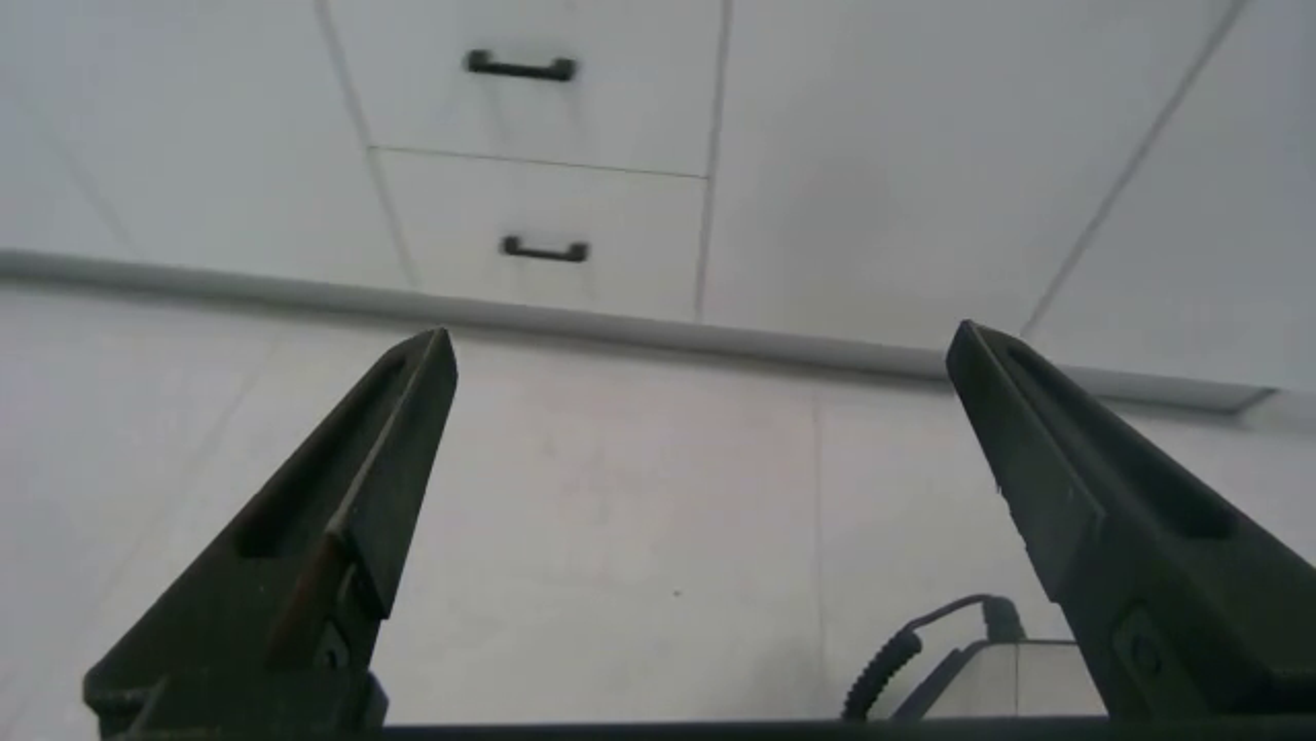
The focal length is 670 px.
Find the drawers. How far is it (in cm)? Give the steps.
Pixel: (547, 206)
Edges: (404, 222), (698, 250)
Size in the image = √((698 − 404)² + (250 − 222)²) = 295 px
Real size ≈ 35.4 cm
Depth = focal length × real size / size in the image = 670 × 35.4 / 295 = 80.4 cm
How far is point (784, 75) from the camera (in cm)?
60.2
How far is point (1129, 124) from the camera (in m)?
0.60
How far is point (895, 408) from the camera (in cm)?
93.2
